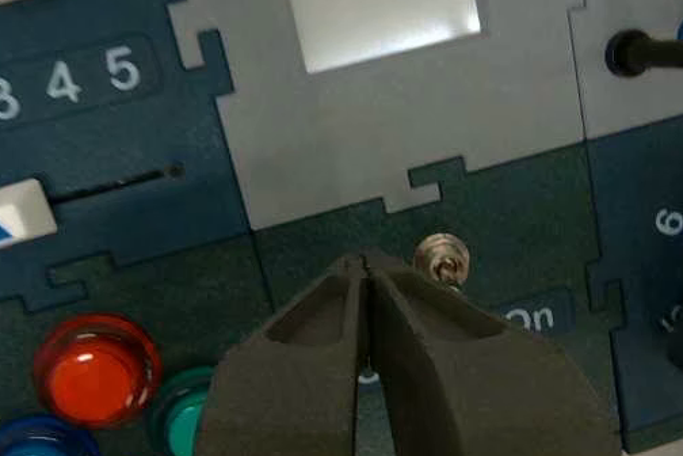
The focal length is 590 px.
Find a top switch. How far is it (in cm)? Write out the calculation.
Position in the image: (442, 254)
Endpoints: (418, 246), (469, 270)
Span in the image = √((469 − 418)² + (270 − 246)²) = 56 px
Physical span ≈ 1.7 cm
Distance from the camera = focal length × physical span / span in the image = 590 × 1.7 / 56 = 17.9 cm
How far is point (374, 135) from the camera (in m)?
0.160
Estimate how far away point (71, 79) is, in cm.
14.5
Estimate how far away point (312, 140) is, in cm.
15.8
